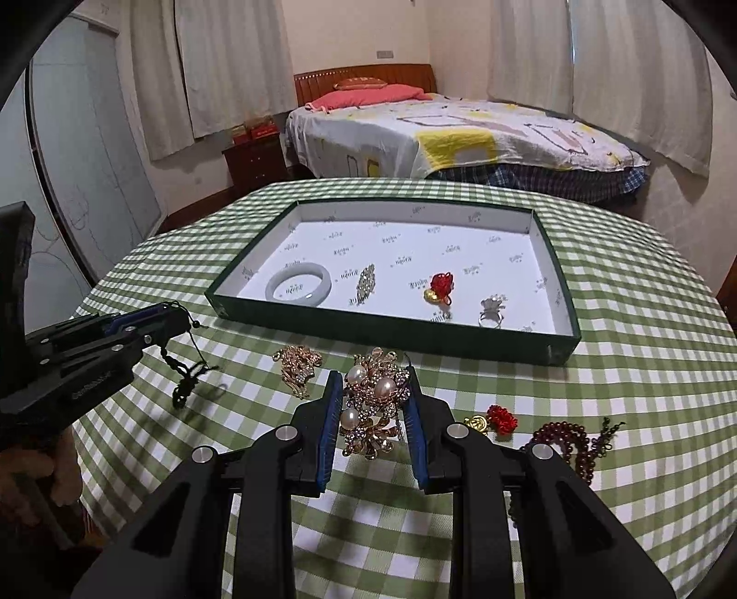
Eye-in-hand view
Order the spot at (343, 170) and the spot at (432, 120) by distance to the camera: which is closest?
spot at (432, 120)
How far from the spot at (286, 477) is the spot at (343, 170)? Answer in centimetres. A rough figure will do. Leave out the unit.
111
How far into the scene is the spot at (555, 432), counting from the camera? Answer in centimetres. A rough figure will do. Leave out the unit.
14
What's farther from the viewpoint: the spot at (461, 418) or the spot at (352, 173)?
spot at (352, 173)
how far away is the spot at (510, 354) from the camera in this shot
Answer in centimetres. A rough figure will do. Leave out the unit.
19
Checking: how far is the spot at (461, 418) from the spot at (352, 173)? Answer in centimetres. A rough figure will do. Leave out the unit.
93
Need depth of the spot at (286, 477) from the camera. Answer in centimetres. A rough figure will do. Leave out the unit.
6
